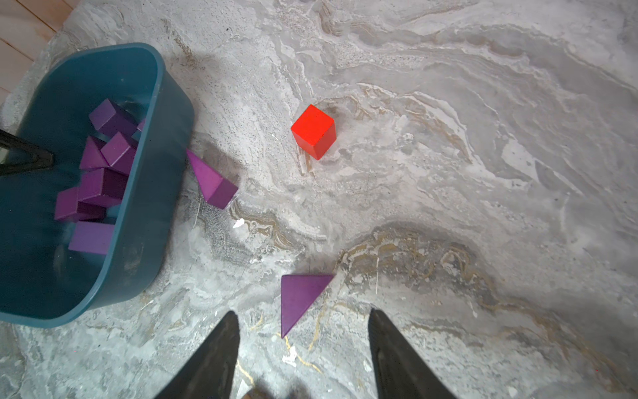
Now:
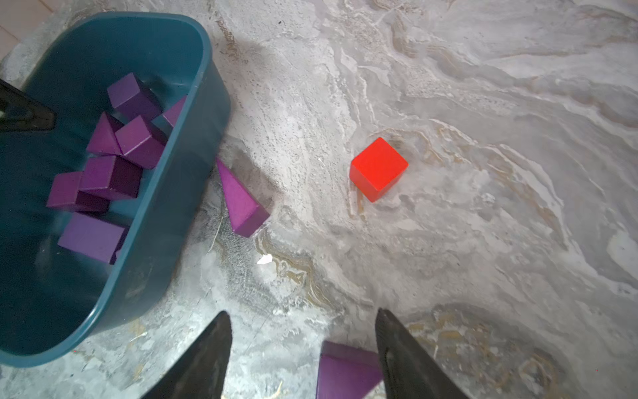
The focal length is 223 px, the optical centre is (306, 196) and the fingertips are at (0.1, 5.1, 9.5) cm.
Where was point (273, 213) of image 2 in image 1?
[240, 186]
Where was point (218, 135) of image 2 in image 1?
[185, 134]
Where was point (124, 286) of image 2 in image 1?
[121, 261]
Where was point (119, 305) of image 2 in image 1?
[121, 279]
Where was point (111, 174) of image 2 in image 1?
[102, 183]
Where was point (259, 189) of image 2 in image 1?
[227, 169]
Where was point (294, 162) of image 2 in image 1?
[253, 141]
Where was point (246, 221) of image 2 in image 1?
[213, 195]
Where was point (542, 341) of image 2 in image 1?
[456, 236]
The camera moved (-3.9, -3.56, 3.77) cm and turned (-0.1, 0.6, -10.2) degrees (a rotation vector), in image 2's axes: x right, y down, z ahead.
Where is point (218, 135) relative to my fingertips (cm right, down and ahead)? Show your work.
In image 1: (185, 134)
Lens distortion: small
Corrected for the turn = (185, 134) rotated by (0.1, -0.6, 10.2) degrees = (195, 112)
Shift in x = 195 - 218 = -23 px
Pixels from centre = 195 - 306 = -111 px
Depth = (focal length · move right - pixels from centre · move ahead) / shift = (223 · (-3.9) - (-111) · 3.77) / (-23) = (-869.7 - (-418.47)) / (-23) = -451.23 / (-23) = 19.6 cm
Right of the camera ≈ -7.7 cm
Down from the camera ≈ -5.0 cm
Offset = (right, down, depth) - fingertips = (-7.7, -5.0, 19.6) - (0.1, 5.1, 9.5) = (-7.8, -10.1, 10.1) cm
Is that point where the fingertips would close? no
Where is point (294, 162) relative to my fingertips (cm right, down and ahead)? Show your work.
In image 1: (253, 141)
Lens distortion: small
Corrected for the turn = (253, 141) rotated by (0.1, -0.6, 10.2) degrees = (261, 132)
Shift in x = 261 - 294 = -33 px
Pixels from centre = 261 - 306 = -45 px
Depth = (focal length · move right - pixels from centre · move ahead) / shift = (223 · (-3.9) - (-45) · 3.77) / (-33) = (-869.7 - (-169.65)) / (-33) = -700.05 / (-33) = 21.2 cm
Right of the camera ≈ -1.1 cm
Down from the camera ≈ -3.0 cm
Offset = (right, down, depth) - fingertips = (-1.1, -3.0, 21.2) - (0.1, 5.1, 9.5) = (-1.2, -8.1, 11.7) cm
Is that point where the fingertips would close? no
